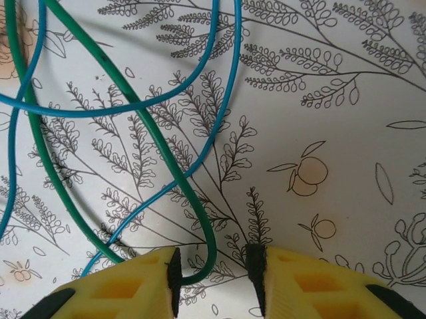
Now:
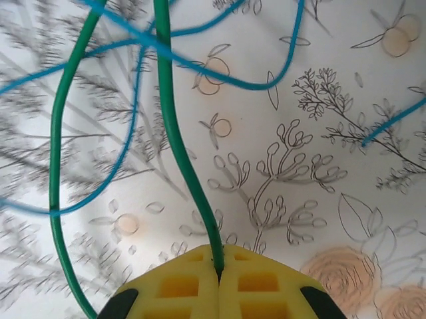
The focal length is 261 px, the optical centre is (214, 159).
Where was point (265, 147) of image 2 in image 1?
[381, 247]
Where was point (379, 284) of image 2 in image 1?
out of view
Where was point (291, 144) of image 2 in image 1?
[417, 242]
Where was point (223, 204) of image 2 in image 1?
hidden
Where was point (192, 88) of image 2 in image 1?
[287, 191]
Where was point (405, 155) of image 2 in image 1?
out of view
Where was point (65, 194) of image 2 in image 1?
hidden
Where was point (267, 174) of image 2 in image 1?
[387, 277]
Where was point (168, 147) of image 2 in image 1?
hidden
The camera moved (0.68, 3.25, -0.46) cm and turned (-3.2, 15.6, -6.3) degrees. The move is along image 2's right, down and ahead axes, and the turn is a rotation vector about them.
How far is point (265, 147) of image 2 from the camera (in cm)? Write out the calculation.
In image 1: (381, 247)
Lens distortion: small
With the camera's turn undone = (381, 247) rotated by (3.2, -15.6, 6.3) degrees = (284, 234)
Shift in y = 234 - 147 = 87 px
Pixels from centre = 234 - 159 = 75 px
Depth = (focal length * move down - pixels from centre * move ahead) / shift = (261 * 3.25 - 75 * (-0.46)) / 87 = (848.25 - (-34.5)) / 87 = 882.75 / 87 = 10.1 cm
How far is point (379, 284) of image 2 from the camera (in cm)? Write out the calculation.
In image 1: out of view, so can't triangulate
Estimated depth ~ 11.9 cm
